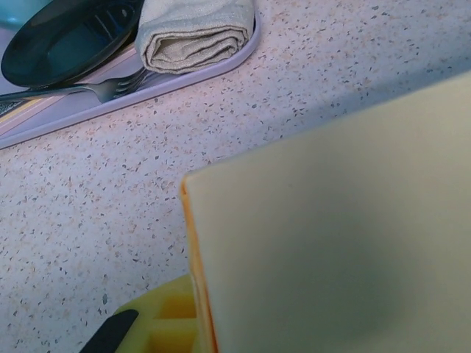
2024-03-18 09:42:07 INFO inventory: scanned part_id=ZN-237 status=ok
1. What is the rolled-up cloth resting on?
A light purple tray
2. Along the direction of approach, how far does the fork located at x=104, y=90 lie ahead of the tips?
6.4in
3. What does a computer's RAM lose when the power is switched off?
The data stored in it
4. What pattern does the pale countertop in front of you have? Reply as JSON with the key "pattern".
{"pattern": "speckled"}
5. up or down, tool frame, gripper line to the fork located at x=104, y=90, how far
1.2in up
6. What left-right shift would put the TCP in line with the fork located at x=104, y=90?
4.3in left
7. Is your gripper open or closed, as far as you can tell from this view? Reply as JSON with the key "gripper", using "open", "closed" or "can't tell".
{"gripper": "can't tell"}
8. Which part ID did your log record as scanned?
The part ID scanned was ZN-237.
